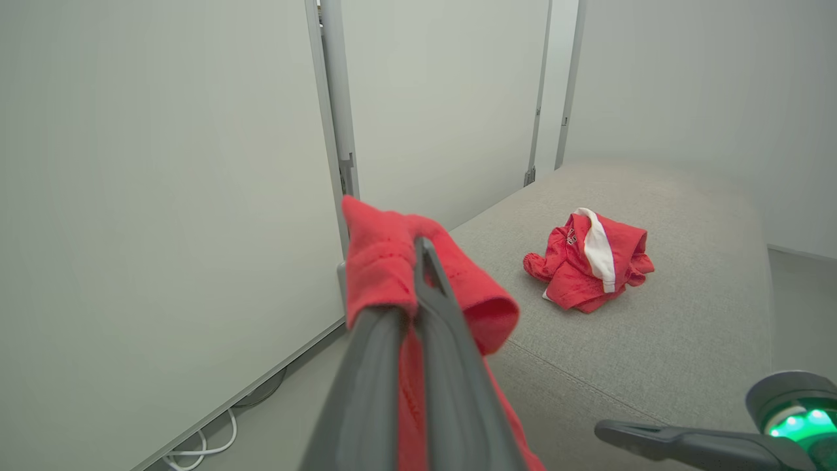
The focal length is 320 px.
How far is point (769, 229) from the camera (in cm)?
105.8
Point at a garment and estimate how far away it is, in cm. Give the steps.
Position in the image: (597, 260)
Opposite edges: (548, 299), (632, 226)
Size in pixels = sqrt((632 - 548)^2 + (299 - 226)^2) = 111 px
Real size: about 15.2 cm
Distance from the camera = focal length * real size / size in pixels = 320 * 15.2 / 111 = 43.8 cm
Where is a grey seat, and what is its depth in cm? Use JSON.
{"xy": [658, 360], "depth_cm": 36.3}
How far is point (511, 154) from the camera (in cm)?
137.2
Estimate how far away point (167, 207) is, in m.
0.484
